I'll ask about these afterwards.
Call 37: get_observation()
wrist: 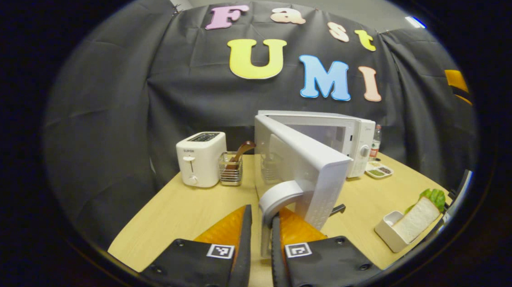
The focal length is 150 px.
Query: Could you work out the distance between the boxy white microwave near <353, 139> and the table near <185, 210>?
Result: 0.609 metres
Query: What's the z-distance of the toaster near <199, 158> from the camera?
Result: 0.438 metres
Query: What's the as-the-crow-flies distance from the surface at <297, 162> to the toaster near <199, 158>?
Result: 0.379 metres
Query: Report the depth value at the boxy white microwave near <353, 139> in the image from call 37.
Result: 0.436 metres
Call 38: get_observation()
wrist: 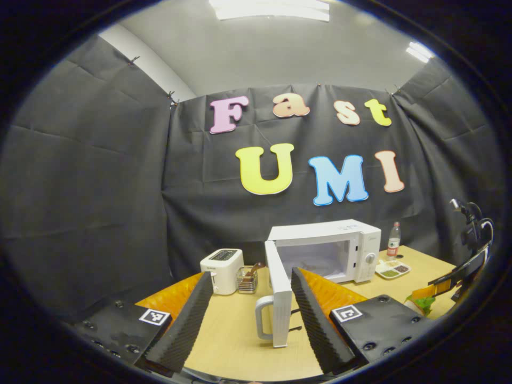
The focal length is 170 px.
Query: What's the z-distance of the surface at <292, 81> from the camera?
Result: 2.204 metres
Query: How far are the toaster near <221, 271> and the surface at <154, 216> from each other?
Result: 0.579 metres
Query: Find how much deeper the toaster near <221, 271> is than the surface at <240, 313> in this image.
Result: 0.123 metres
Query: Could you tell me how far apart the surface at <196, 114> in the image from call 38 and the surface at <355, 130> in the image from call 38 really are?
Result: 1.162 metres
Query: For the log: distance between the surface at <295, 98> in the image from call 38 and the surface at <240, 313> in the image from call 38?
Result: 1.457 metres
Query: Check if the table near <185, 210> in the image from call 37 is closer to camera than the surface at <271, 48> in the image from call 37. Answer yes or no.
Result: yes
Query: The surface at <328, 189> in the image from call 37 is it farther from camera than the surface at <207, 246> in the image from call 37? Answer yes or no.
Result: yes
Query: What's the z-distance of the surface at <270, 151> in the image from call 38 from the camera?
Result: 1.016 metres
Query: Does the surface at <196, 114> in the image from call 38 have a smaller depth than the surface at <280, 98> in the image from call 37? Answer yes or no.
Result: no
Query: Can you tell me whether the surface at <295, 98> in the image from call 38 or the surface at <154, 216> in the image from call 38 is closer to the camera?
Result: the surface at <154, 216> in the image from call 38
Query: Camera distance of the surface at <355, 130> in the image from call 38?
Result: 0.968 metres
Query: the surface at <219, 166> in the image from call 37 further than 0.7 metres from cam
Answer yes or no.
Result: no
